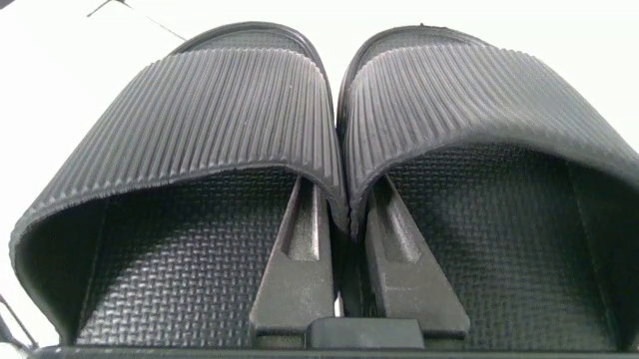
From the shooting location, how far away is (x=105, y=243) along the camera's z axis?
95 mm

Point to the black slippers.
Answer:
(230, 110)
